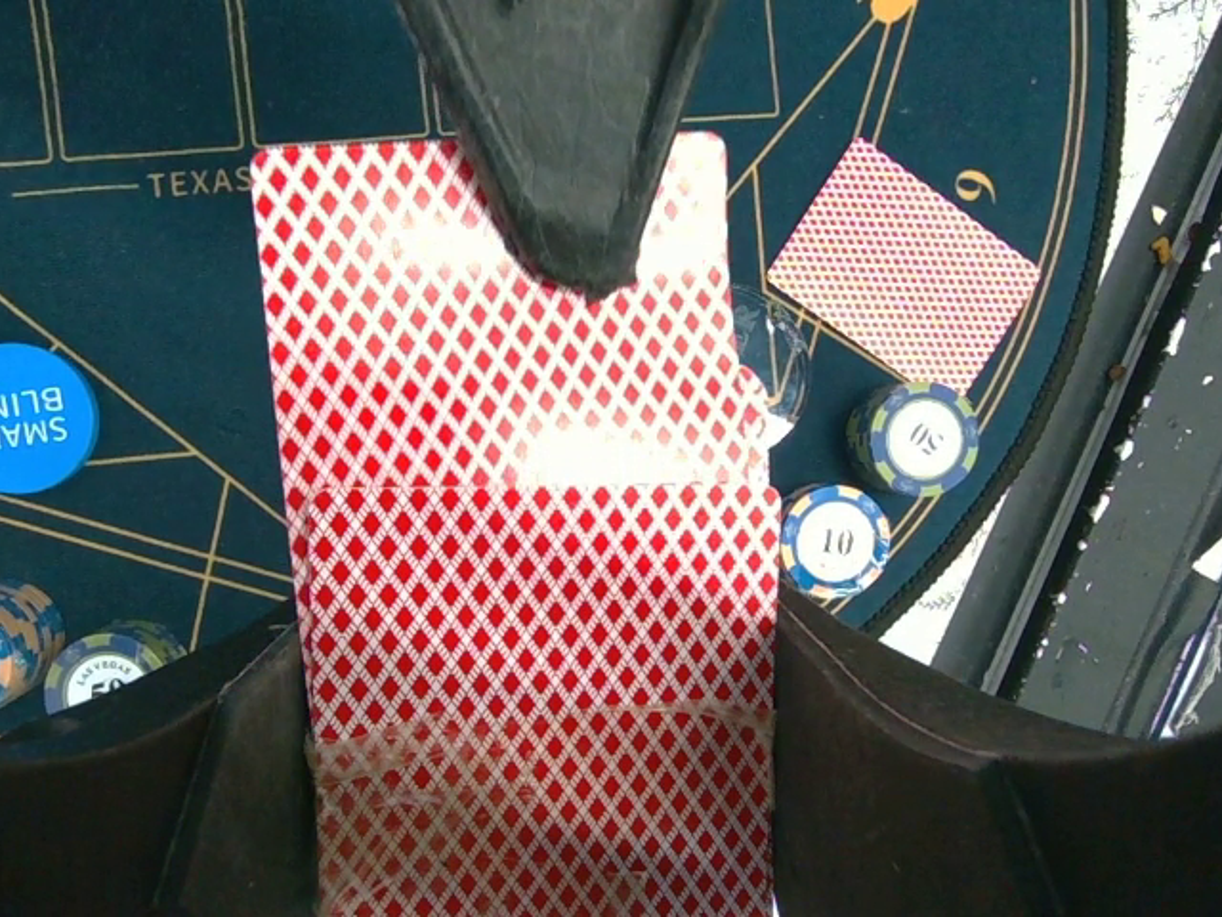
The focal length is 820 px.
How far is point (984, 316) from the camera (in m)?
0.31
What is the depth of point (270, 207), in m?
0.10
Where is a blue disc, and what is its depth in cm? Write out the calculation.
Position in the image: (16, 405)
Endpoints: (17, 344), (17, 493)
Apparent span = 493 - 344 = 149 px
Real span ~ 4.9 cm
Distance from the camera = focal length * real span / apparent span = 820 * 4.9 / 149 = 27.0 cm
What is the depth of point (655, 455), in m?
0.11
